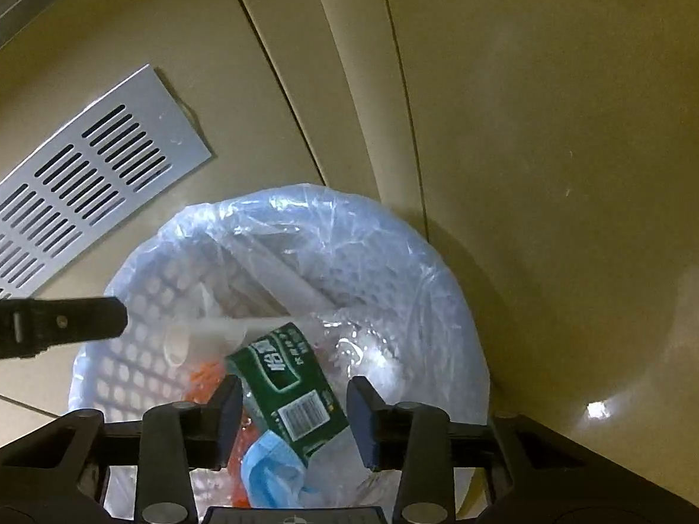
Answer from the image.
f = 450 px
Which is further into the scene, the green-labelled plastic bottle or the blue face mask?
The green-labelled plastic bottle is further away.
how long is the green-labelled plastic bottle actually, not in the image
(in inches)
Somewhere around 3.2 inches.
